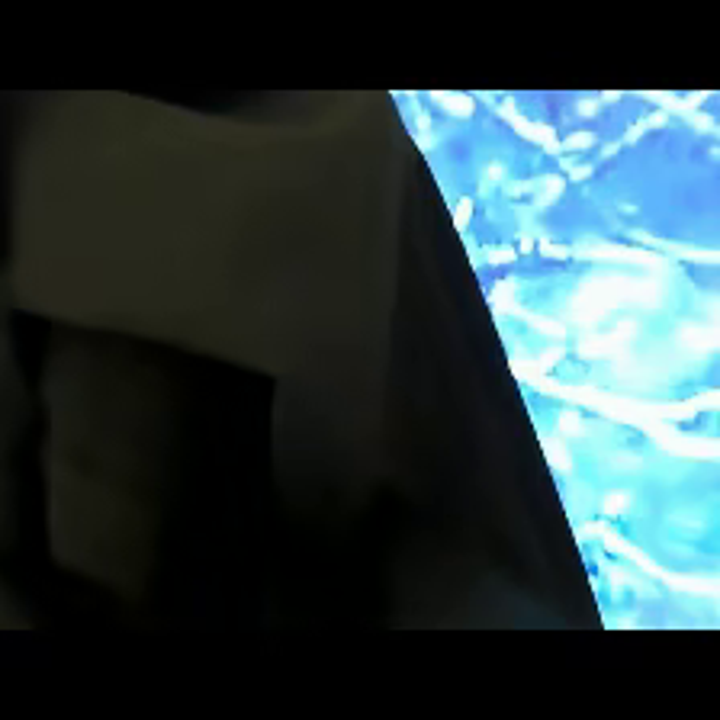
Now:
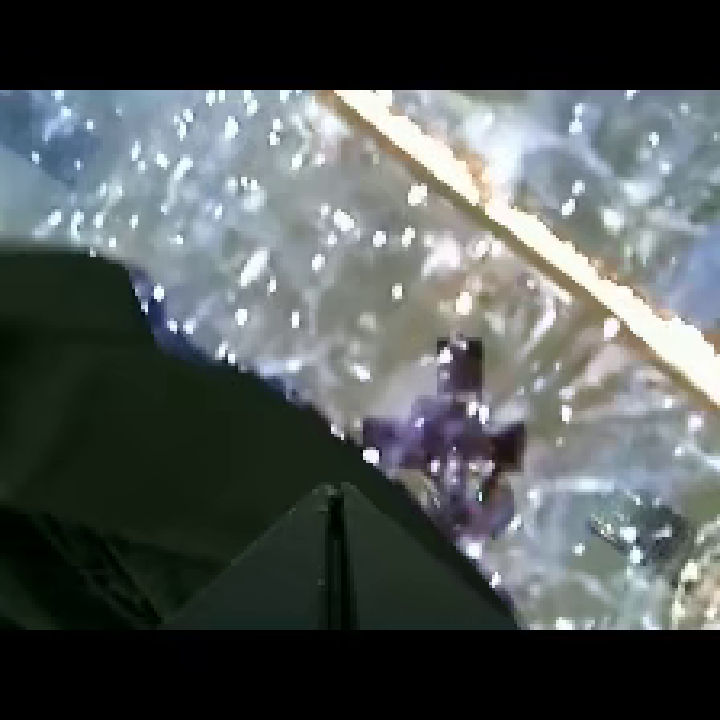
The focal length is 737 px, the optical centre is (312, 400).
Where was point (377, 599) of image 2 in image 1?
on the gripper
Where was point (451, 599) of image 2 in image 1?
on the gripper
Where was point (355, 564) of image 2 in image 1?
on the gripper
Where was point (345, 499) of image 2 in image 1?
on the gripper
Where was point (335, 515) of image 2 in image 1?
on the gripper
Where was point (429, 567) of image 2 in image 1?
on the gripper
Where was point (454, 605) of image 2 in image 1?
on the gripper
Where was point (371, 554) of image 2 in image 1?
on the gripper
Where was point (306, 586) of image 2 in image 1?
on the gripper
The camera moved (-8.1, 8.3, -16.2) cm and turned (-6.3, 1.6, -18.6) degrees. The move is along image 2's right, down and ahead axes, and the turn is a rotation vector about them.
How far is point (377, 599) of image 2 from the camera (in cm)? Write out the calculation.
In image 1: it moves with the camera, so can't triangulate
Estimated depth ≈ 11.0 cm
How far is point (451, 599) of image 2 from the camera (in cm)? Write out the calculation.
In image 1: it moves with the camera, so can't triangulate
Estimated depth ≈ 11.0 cm
